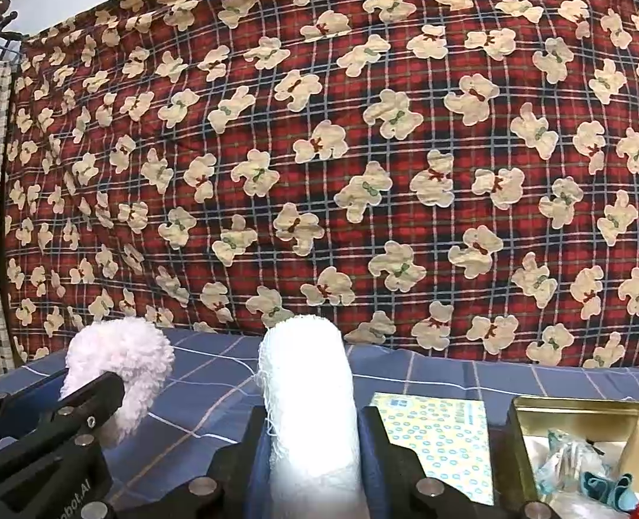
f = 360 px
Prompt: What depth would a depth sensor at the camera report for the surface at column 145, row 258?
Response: About 60.2 centimeters.

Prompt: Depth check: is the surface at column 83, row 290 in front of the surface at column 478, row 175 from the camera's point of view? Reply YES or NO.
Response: NO

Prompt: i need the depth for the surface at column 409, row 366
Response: The camera is 44.6 centimeters from the surface at column 409, row 366.

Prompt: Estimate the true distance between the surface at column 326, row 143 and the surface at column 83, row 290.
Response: About 61.7 centimeters apart.

